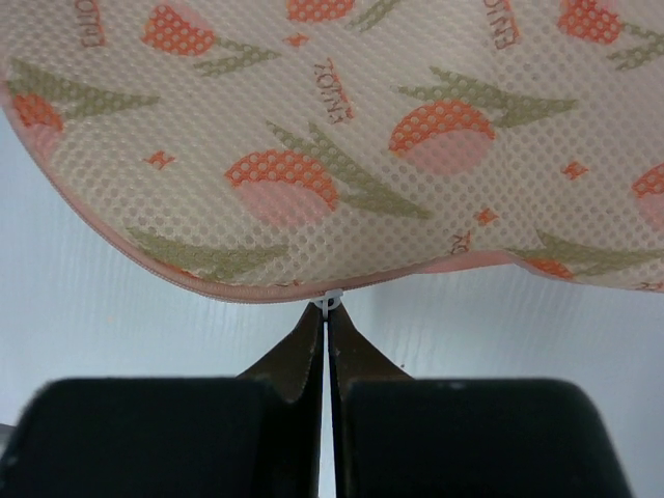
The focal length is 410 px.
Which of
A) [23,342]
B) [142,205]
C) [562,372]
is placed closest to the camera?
[142,205]

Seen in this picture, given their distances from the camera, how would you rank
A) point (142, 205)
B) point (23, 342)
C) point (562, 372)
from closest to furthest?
point (142, 205) < point (562, 372) < point (23, 342)

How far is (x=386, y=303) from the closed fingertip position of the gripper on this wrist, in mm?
59

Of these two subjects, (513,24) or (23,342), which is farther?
(23,342)

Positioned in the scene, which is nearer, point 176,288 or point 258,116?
point 258,116

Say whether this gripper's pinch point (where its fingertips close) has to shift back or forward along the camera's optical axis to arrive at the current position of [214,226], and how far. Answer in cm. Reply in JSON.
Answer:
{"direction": "back", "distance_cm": 3.6}

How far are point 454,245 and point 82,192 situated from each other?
0.11 m

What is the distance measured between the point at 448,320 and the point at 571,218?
0.08 m

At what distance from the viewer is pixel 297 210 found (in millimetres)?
114

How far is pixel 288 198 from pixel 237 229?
0.02m

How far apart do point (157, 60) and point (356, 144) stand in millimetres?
66

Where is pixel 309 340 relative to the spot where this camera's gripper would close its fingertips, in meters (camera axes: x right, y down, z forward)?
(-0.003, 0.002, -0.048)

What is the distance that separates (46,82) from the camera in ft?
0.38

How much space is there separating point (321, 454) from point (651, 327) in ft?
0.63

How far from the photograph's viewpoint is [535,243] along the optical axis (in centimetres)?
13.0

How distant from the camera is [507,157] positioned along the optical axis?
124 millimetres

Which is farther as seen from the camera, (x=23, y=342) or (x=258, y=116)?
(x=23, y=342)

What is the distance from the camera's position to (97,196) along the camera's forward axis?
113 millimetres

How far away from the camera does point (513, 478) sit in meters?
0.03

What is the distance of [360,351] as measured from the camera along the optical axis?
0.10m

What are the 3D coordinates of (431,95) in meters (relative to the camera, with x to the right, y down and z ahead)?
(0.029, -0.045, 0.118)

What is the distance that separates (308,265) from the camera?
0.12 metres

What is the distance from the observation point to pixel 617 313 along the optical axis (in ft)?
0.62

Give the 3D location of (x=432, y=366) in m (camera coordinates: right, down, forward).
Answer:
(0.052, 0.059, 0.205)

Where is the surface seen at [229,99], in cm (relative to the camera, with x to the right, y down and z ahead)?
(-3.0, -4.5, 12.0)

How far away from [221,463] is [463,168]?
11.1 centimetres

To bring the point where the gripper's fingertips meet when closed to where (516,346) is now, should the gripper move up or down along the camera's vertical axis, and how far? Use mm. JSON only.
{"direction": "down", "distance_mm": 27}
